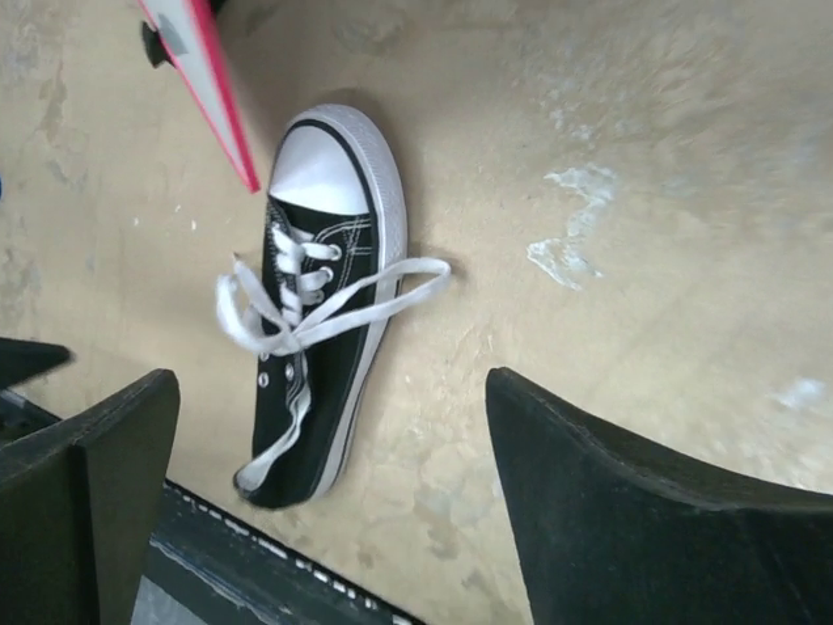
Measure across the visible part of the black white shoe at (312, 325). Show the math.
Physical span ≈ 22.5 cm
Edges: (238, 489), (391, 153)
Apparent span = √((391 - 238)² + (489 - 153)²) = 369 px
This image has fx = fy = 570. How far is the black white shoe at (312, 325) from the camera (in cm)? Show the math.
Depth = focal length · physical span / apparent span = 570 · 22.5 / 369 = 34.8 cm
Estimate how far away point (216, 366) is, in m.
0.44
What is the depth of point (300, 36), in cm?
33.9
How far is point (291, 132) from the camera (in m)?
0.31
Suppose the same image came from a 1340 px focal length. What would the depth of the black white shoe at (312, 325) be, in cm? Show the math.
Depth = focal length · physical span / apparent span = 1340 · 22.5 / 369 = 81.7 cm
